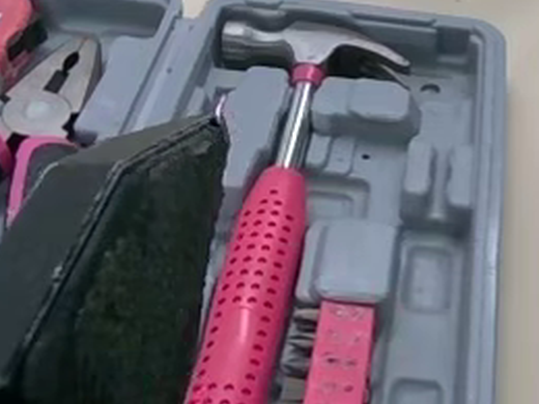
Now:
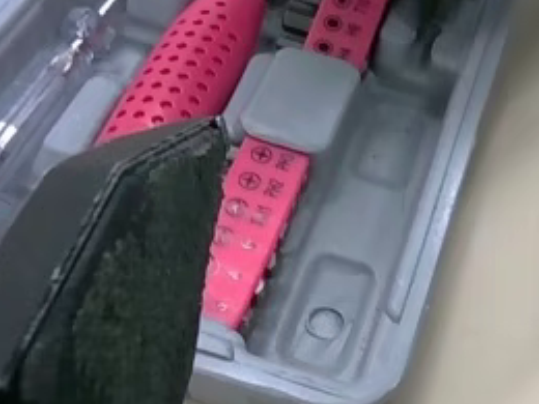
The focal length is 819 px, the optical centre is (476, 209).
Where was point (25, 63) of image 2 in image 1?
hidden
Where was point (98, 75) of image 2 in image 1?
hidden
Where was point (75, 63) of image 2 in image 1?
hidden
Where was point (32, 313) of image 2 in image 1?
on the gripper
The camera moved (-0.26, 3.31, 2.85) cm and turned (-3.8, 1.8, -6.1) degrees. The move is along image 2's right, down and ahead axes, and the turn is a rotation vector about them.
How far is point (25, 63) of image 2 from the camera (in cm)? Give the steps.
Match in image 1: hidden, so can't triangulate
Depth ≈ 20.1 cm
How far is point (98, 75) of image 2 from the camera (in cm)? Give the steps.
Match in image 1: hidden, so can't triangulate
Depth ≈ 19.9 cm
